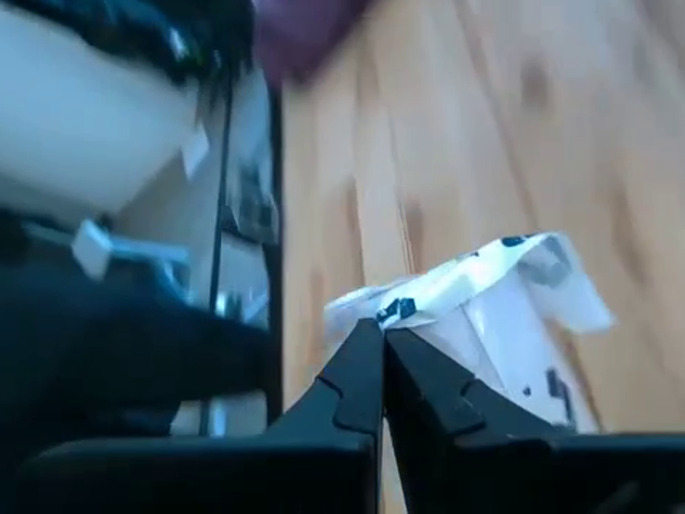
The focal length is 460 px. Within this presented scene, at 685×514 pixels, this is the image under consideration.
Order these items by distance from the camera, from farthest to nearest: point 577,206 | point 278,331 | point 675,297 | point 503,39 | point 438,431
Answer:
point 278,331, point 503,39, point 577,206, point 675,297, point 438,431

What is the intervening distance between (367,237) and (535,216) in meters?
0.13

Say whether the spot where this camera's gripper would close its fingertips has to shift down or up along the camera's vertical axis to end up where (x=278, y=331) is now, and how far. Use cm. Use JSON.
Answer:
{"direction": "down", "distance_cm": 4.7}

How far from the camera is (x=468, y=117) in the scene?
0.33 meters

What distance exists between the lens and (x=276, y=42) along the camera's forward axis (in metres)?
0.50

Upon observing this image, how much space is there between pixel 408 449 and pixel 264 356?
339 mm

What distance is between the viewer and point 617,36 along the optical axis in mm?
264

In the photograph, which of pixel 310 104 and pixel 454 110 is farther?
pixel 310 104

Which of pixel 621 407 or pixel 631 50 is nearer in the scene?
pixel 621 407

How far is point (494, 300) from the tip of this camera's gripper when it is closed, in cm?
3.0

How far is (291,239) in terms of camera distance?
436 mm

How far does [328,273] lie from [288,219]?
0.09 metres

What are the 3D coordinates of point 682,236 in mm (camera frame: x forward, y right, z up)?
(210, 157, 9)

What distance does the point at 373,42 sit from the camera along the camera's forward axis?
1.461ft

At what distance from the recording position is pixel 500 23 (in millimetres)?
334

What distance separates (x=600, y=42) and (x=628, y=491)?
0.30 meters

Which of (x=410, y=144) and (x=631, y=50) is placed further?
(x=410, y=144)

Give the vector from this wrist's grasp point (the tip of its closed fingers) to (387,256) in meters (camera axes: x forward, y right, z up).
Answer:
(0.231, 0.021, 0.018)

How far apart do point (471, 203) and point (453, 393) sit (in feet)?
0.81

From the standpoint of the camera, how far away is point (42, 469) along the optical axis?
3.6 cm

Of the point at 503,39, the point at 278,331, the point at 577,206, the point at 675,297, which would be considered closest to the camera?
the point at 675,297

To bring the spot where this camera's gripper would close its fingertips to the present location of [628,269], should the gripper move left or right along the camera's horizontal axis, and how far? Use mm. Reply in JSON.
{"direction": "right", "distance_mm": 127}

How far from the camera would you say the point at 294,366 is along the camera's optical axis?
0.37 metres

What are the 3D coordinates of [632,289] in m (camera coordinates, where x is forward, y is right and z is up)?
(0.219, 0.138, -0.015)

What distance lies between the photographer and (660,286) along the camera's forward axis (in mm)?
211

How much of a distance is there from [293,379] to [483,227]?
0.19m

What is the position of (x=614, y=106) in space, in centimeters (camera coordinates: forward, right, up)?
(25.3, 15.0, 8.3)
